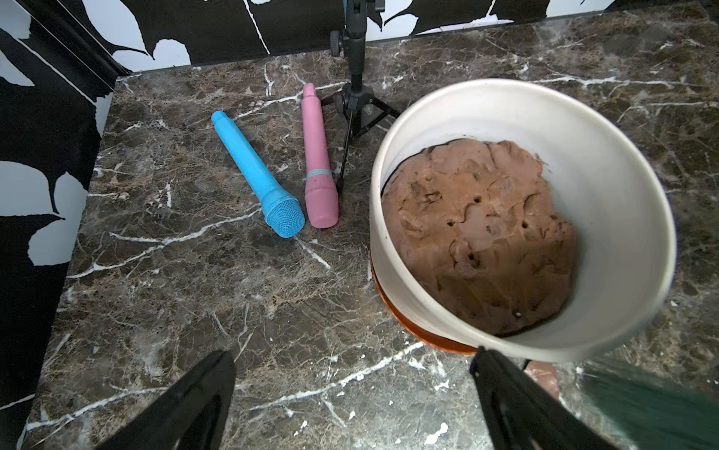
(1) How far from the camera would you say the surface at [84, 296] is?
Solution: 0.340 m.
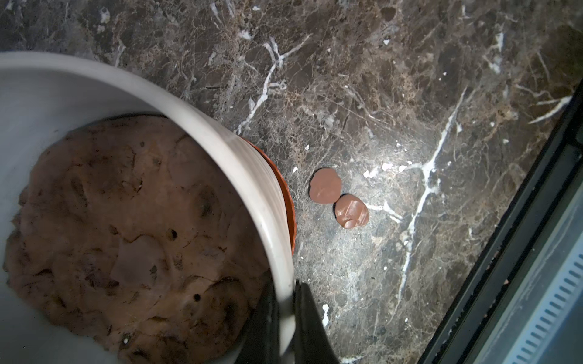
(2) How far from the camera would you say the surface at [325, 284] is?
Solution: 0.267 m.
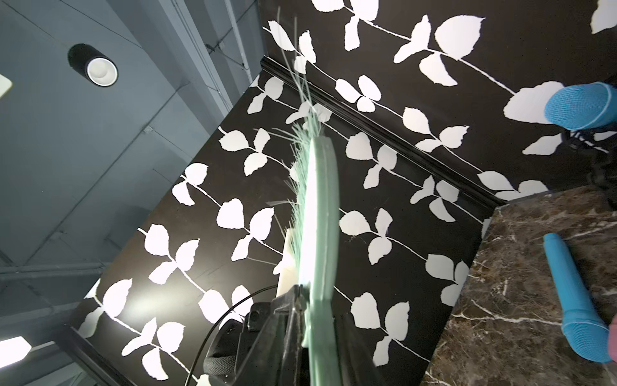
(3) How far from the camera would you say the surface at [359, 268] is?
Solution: 0.677 m.
